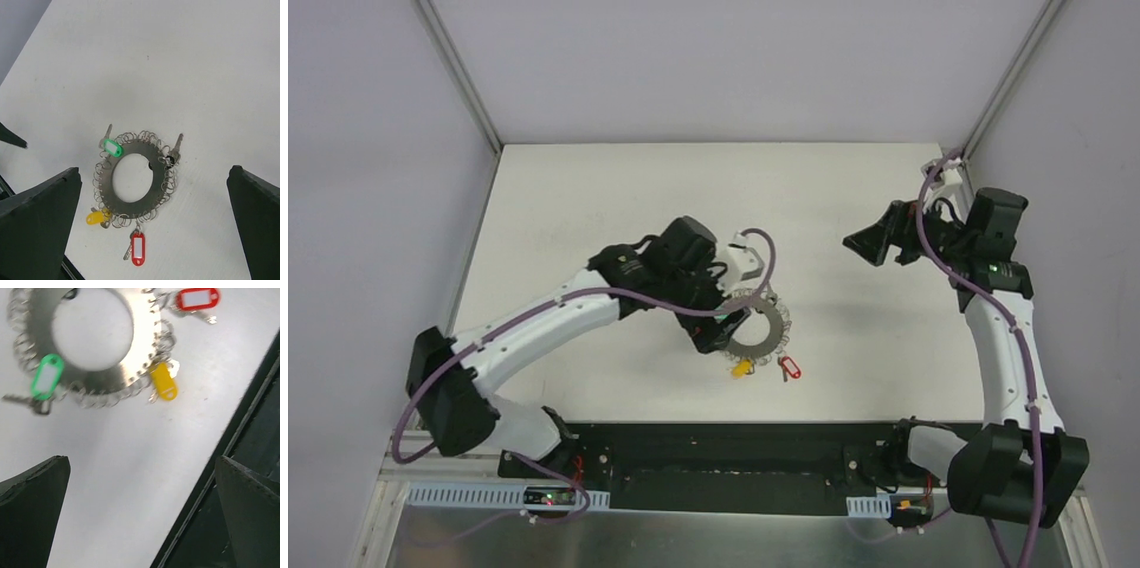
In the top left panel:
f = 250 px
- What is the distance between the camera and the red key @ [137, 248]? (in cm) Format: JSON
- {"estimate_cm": 39.8}
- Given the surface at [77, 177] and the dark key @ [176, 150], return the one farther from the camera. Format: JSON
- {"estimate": "dark key @ [176, 150]"}
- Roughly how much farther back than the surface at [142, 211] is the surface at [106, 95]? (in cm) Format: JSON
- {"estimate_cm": 13.1}
